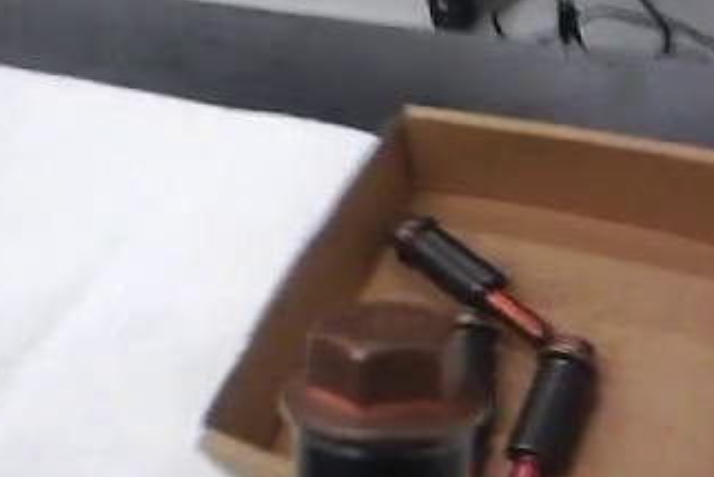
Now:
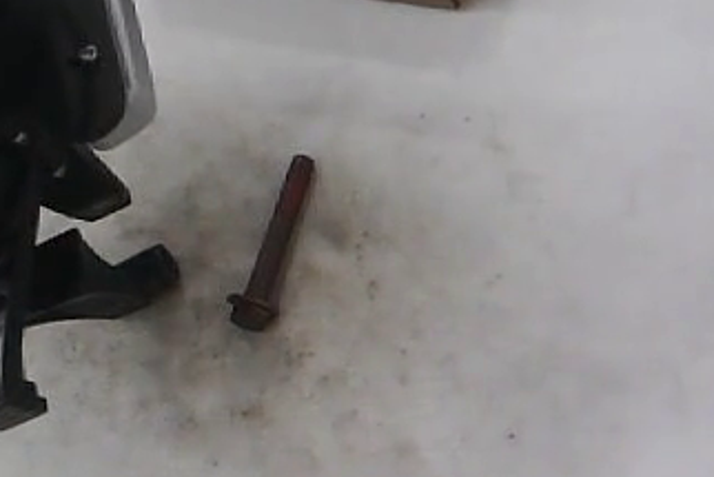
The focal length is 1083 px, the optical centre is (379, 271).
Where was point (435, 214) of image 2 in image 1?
out of view
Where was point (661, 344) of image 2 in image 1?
out of view
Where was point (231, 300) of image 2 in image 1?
out of view
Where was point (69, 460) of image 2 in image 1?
out of view
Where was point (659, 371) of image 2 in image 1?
out of view
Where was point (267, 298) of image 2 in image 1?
out of view
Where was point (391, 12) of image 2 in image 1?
out of view
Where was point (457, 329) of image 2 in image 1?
out of view
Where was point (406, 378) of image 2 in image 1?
out of view
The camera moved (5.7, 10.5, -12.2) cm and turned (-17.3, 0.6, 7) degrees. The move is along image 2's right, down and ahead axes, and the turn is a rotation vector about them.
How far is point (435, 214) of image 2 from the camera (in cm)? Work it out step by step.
Same point in image 1: out of view, so can't triangulate
Depth by eye ≈ 42.9 cm
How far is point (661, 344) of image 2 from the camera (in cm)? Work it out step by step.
Same point in image 1: out of view, so can't triangulate
Depth by eye ≈ 38.8 cm
